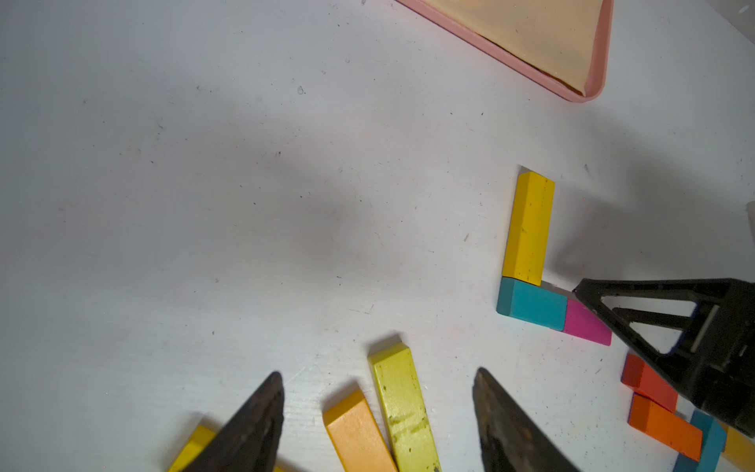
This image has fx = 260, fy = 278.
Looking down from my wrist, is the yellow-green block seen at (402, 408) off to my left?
No
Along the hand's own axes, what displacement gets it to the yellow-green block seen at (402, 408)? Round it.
The hand-frame displacement from the fingertips to the yellow-green block seen at (402, 408) is 0.02 m right, 0.09 m down and 0.05 m forward.
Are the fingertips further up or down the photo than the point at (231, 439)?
The fingertips are further up in the photo.
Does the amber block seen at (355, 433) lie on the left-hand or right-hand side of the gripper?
Compared with the jaws, the amber block seen at (355, 433) is off to the left.
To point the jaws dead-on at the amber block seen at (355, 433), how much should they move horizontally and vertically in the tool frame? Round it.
In the gripper's own frame, pointing the fingers straight at the amber block seen at (355, 433) calls for a shift of 0.01 m left and 0.10 m down.
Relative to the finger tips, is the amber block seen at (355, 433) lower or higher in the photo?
The amber block seen at (355, 433) is lower in the photo.
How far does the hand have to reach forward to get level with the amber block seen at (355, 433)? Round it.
Depth-wise, along the approach, the amber block seen at (355, 433) lies in front of the fingers by 0.03 m.
